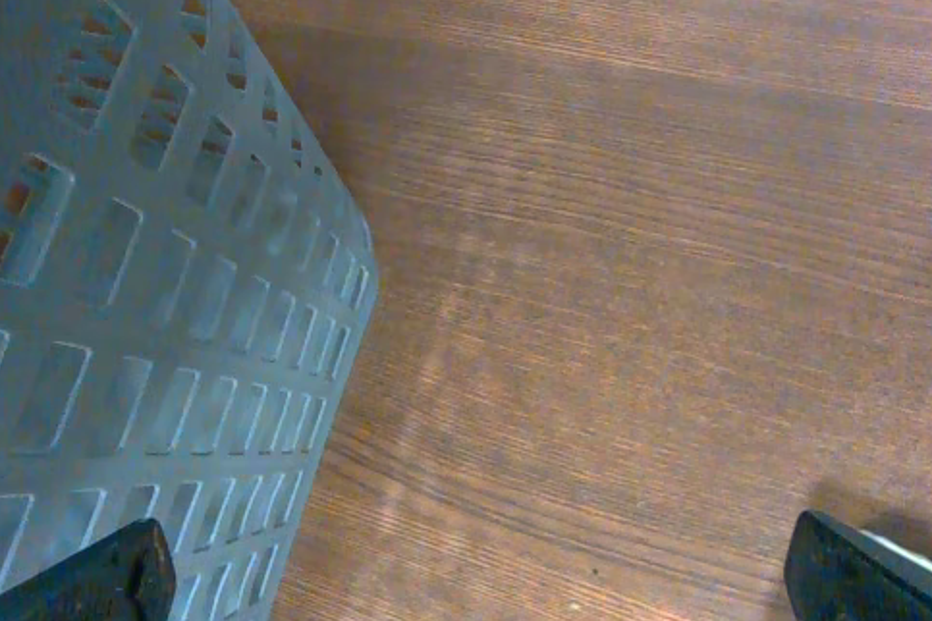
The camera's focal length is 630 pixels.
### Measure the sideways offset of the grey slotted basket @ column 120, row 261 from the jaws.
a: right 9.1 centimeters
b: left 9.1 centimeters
b

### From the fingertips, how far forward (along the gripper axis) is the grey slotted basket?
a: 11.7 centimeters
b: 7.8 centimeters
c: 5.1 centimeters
b

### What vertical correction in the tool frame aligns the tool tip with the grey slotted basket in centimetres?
up 1.9 centimeters

